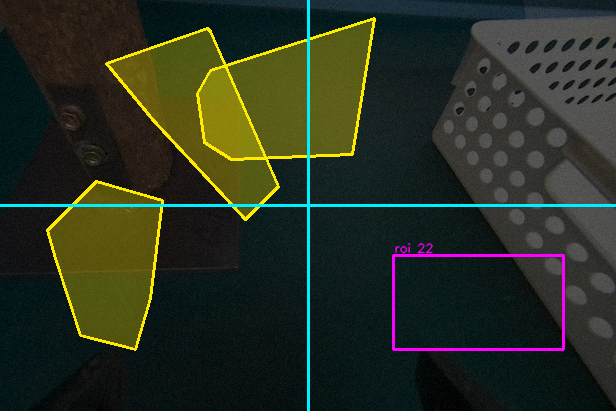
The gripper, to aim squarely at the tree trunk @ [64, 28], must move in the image up.
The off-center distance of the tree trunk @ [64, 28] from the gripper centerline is 2.8 in left.
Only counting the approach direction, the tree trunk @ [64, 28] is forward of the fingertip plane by 2.2 in.
